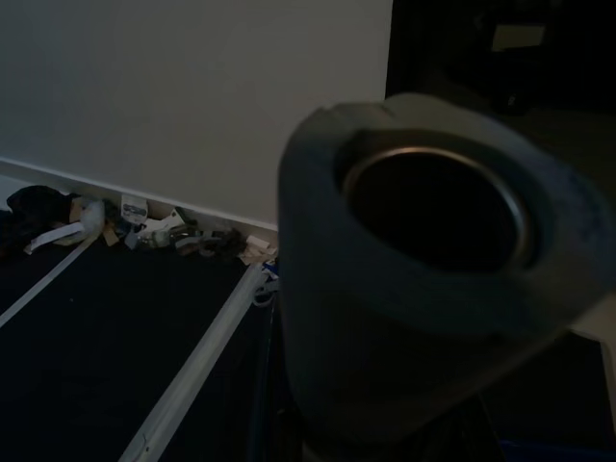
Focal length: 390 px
Depth reading at the surface at (71, 268) in meters? Answer in a sentence.
The surface at (71, 268) appears at a camera distance of 0.800 meters.

Depth reading at the surface at (208, 309) in meters? Answer in a sentence.
The surface at (208, 309) appears at a camera distance of 0.714 meters.

Depth reading at the surface at (75, 214) in meters? Answer in a sentence.
The surface at (75, 214) appears at a camera distance of 0.897 meters.

Depth reading at the surface at (363, 266) in meters? Answer in a sentence.
The surface at (363, 266) appears at a camera distance of 0.049 meters.

Depth reading at the surface at (281, 67) in meters? Answer in a sentence.
The surface at (281, 67) appears at a camera distance of 0.515 meters.

Depth reading at the surface at (273, 53) in meters? Answer in a sentence.
The surface at (273, 53) appears at a camera distance of 0.505 meters.

Estimate, in the real 3D scene, the distance from the surface at (71, 268) to the surface at (363, 266). Answer in meters. Answer in a sentence.
The Euclidean distance from the surface at (71, 268) to the surface at (363, 266) measures 0.904 meters.

